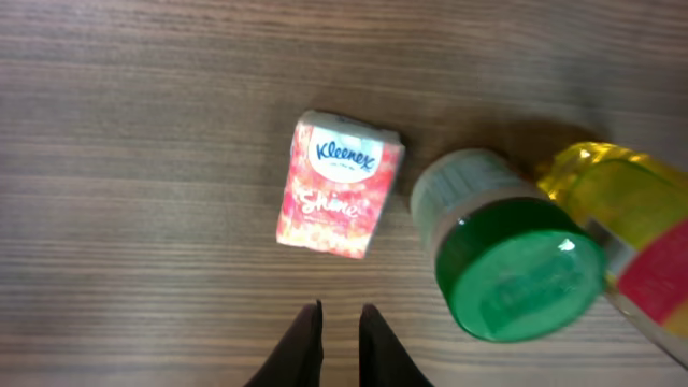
How long is the small pink Kleenex tissue pack please? Give it in inches. Just the number. -> 3.0
Tell me the width of the small pink Kleenex tissue pack in the real world. Give it in inches. Just the number. -> 2.1
Which is closer: the green-lidded jar, the small pink Kleenex tissue pack? -> green-lidded jar
The green-lidded jar at x=516, y=267 from the yellow packet at x=634, y=216, distance? Give it in inches. Just the number. -> 2.1
